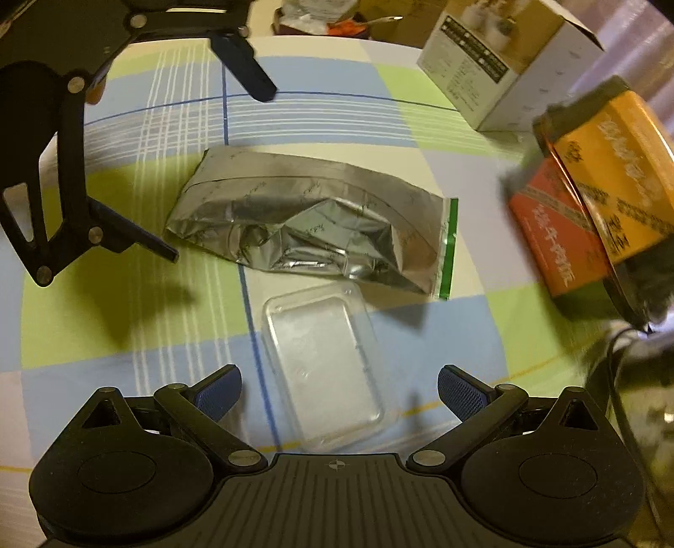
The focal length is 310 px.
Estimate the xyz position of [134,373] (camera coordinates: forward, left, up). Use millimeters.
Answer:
(151, 117, -47)

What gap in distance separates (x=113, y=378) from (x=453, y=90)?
0.421m

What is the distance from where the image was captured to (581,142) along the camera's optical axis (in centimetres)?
16.0

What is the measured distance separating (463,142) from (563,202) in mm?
136

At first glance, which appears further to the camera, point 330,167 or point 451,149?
point 451,149

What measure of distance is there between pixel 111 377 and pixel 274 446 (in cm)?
10.5

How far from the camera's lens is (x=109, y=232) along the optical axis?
0.360 ft

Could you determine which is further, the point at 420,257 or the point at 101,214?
the point at 420,257

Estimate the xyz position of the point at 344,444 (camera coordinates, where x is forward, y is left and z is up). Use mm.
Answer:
(169, -5, -88)

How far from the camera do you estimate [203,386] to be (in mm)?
97

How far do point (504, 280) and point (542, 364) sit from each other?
8.1 cm

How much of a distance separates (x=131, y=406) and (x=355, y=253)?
5.22 inches

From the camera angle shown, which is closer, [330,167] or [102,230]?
[102,230]

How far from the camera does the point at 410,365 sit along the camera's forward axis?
7.68 inches

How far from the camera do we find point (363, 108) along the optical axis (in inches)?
10.47

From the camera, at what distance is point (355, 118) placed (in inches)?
10.16

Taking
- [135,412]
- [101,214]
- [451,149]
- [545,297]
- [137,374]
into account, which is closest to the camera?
[135,412]

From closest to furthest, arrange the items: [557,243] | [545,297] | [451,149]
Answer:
[557,243]
[545,297]
[451,149]

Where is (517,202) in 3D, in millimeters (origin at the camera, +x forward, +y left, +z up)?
(249, -168, 84)

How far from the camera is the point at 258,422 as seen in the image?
0.162 m

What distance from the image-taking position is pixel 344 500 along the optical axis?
0.046 metres

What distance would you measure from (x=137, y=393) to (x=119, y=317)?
4.8 cm

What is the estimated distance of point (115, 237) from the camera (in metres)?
0.114
